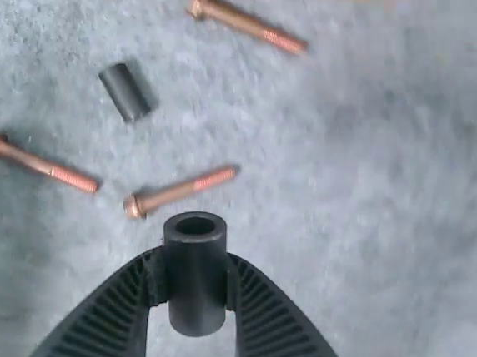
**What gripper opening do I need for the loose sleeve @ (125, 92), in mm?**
Roughly 17 mm.

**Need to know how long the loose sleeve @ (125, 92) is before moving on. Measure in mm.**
It's about 33 mm long.

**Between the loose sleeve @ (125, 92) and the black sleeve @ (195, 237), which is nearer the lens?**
I'd say the black sleeve.

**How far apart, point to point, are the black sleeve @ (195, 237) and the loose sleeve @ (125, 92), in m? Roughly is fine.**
Straight line: 0.14 m.

